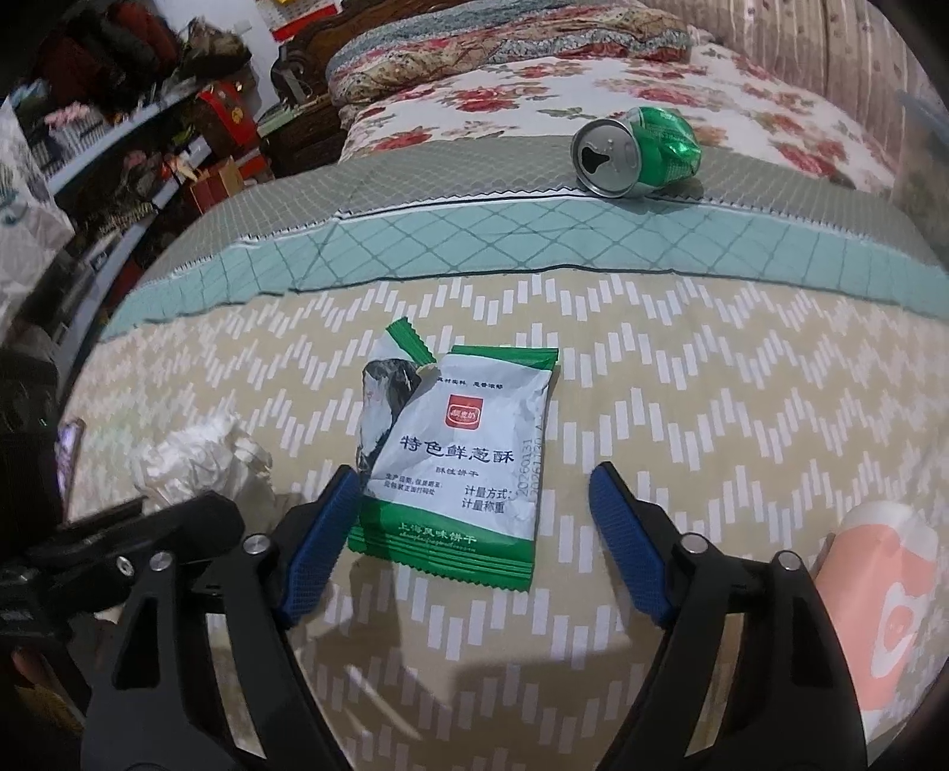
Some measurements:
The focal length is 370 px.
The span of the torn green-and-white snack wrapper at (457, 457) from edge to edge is 6.5 centimetres.
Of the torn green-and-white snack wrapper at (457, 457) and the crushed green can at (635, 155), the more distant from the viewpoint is the crushed green can.
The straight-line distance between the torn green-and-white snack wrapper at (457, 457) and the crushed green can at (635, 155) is 20.5 centimetres.
